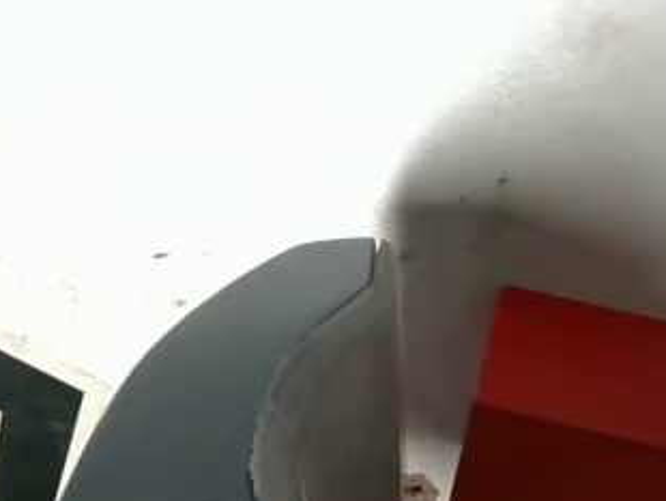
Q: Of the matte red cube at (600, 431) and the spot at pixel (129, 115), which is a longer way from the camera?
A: The spot at pixel (129, 115) is the more distant one.
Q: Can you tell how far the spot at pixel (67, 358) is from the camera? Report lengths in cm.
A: Looks like 19.1 cm.
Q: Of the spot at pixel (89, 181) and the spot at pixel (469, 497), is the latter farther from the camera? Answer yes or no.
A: no
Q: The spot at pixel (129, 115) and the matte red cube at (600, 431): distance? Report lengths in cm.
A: Looks like 10.2 cm.
